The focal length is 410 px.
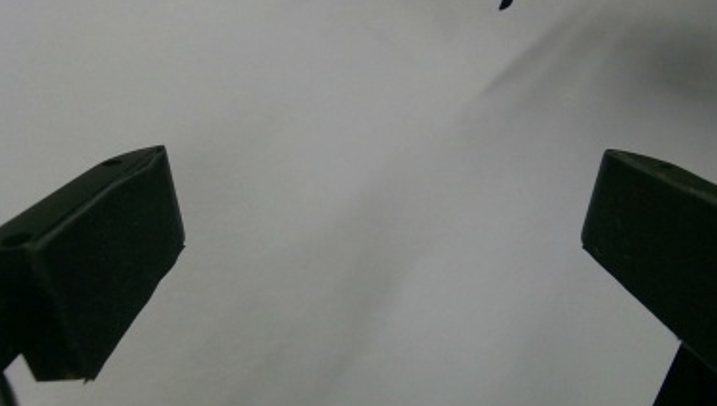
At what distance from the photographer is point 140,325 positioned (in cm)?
16.5

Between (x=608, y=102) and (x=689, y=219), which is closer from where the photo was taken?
(x=689, y=219)

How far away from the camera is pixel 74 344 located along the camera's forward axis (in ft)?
0.195

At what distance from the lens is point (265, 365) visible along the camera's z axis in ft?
0.535

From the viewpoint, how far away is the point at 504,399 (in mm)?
167

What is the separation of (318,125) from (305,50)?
59mm

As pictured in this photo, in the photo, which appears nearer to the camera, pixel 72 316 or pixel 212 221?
pixel 72 316

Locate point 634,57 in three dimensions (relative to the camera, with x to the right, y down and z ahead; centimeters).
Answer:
(19.2, -10.1, 28.2)

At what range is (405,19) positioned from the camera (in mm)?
274

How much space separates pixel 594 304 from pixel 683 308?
0.140 meters

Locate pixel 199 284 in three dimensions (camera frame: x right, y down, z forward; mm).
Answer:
(-68, 35, 176)

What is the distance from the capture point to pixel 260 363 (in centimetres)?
16.3

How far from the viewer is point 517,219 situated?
0.209 m

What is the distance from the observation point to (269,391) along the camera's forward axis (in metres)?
0.159

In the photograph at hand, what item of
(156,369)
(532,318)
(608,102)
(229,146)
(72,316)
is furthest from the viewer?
(608,102)

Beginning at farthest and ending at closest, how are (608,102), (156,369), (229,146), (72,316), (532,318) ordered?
(608,102), (229,146), (532,318), (156,369), (72,316)

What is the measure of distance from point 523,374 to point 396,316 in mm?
58

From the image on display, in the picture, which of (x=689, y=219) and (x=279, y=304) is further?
(x=279, y=304)

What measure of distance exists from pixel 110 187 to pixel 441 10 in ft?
0.890

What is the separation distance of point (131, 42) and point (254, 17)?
0.074m

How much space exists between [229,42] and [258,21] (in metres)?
0.026

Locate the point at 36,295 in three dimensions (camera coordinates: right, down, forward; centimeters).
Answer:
(-4.4, 1.3, 5.6)

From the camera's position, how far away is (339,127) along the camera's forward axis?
0.736 ft
